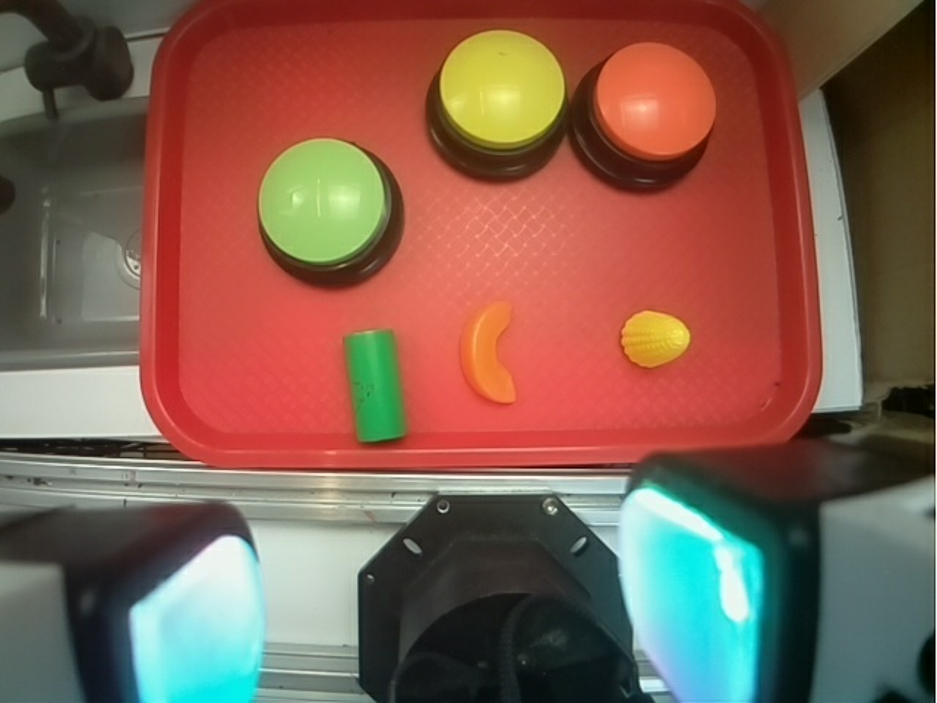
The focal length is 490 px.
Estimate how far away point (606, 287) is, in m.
0.292
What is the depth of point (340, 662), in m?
0.280
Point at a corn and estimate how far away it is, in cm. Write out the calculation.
Pixel: (653, 339)
Opposite edges: (621, 339), (690, 339)
Apparent span = 690 - 621 = 69 px
Real span ≈ 3.8 cm
Depth = focal length * real span / apparent span = 490 * 3.8 / 69 = 27.0 cm
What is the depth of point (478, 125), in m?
0.262
